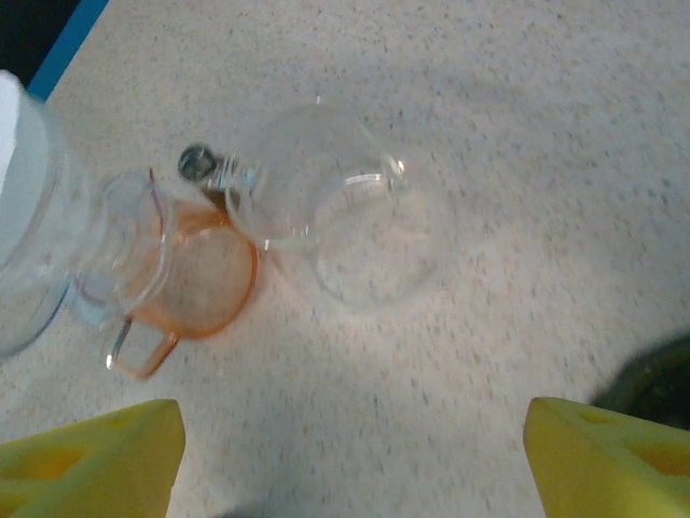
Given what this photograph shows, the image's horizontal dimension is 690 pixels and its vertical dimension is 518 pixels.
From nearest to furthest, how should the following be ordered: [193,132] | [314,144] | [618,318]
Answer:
1. [618,318]
2. [314,144]
3. [193,132]

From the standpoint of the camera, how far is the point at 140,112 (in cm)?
42.4

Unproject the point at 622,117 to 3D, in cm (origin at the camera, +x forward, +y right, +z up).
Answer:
(24.8, 16.4, 8.7)

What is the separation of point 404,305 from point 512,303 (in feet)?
0.212

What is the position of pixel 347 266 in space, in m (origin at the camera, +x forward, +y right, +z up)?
(0.293, 0.001, -0.002)

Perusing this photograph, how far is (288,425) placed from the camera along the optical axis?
0.280m

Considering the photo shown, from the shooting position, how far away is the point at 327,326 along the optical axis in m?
0.287

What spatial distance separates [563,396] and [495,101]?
0.620ft

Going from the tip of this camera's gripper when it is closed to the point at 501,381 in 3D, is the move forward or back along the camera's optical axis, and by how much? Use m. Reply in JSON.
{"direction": "forward", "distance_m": 0.145}

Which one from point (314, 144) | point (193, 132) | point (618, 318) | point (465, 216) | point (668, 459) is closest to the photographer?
point (668, 459)

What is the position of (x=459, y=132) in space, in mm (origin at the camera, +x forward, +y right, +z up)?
(286, 77, 89)

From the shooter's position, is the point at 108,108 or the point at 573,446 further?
the point at 108,108

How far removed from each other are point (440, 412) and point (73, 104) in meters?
0.506

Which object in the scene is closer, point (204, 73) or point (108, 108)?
point (204, 73)

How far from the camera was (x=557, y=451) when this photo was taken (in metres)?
0.080

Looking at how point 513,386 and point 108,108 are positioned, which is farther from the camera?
point 108,108

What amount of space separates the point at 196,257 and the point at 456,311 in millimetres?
213

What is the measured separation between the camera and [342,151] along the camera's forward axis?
0.318 metres

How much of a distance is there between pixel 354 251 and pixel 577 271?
138 millimetres

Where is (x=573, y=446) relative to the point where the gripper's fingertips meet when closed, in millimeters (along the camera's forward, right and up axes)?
(-18, 39, 2)

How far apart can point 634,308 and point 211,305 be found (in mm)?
279

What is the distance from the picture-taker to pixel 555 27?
27.8 cm

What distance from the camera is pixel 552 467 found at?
82 mm

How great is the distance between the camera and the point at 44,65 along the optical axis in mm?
542

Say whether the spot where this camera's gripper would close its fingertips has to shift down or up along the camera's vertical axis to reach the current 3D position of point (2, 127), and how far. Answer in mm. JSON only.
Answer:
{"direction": "up", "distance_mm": 88}

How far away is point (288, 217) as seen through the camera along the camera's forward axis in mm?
322

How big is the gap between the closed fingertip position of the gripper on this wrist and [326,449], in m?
0.193
